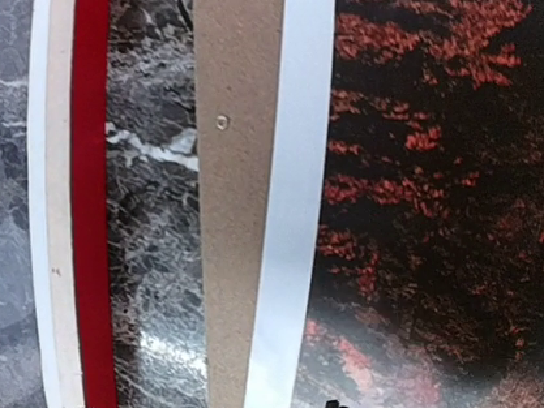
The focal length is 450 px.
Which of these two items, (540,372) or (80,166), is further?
(80,166)

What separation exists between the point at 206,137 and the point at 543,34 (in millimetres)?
111

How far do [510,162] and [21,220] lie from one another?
0.683 feet

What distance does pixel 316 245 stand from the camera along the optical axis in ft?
0.446

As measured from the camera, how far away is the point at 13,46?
0.193 m

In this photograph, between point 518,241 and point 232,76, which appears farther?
point 232,76

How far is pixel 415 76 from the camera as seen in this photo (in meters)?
0.121

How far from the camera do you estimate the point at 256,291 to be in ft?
0.473

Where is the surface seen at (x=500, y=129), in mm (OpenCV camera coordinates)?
(64, -20, 114)

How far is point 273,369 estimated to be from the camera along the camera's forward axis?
0.143 metres

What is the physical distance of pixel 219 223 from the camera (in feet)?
0.485

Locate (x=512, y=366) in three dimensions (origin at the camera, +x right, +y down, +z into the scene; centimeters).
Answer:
(7.3, 4.8, 11.6)

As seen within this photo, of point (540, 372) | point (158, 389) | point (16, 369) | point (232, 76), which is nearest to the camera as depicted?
point (540, 372)

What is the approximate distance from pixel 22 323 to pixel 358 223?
17.9 cm

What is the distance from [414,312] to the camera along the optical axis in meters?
0.126

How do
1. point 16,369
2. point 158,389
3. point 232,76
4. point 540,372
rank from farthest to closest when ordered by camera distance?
point 16,369 > point 158,389 > point 232,76 > point 540,372

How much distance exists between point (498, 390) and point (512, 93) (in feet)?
0.283

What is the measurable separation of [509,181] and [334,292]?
62 millimetres

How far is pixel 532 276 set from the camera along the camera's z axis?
0.113 meters

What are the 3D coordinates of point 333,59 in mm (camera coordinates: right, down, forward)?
(19, -43, 129)

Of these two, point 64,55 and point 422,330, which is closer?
point 422,330

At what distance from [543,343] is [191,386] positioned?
0.416 feet

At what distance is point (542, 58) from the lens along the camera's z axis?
0.351 ft
